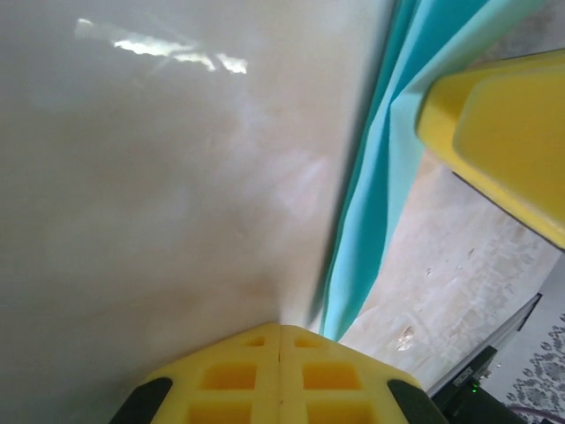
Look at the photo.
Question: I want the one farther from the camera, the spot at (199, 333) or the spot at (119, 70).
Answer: The spot at (199, 333) is deeper.

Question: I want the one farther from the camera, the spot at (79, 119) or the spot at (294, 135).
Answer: The spot at (294, 135) is deeper.

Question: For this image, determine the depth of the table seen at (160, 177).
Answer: The camera is 5.4 cm from the table seen at (160, 177).

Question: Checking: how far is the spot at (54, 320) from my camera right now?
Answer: I'd say 5.3 cm.

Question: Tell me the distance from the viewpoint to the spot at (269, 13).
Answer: It's roughly 5.3 cm from the lens.

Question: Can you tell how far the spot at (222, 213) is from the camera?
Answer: The camera is 6.5 cm from the spot at (222, 213).

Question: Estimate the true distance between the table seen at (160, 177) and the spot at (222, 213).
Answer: It comes to 1.5 cm.

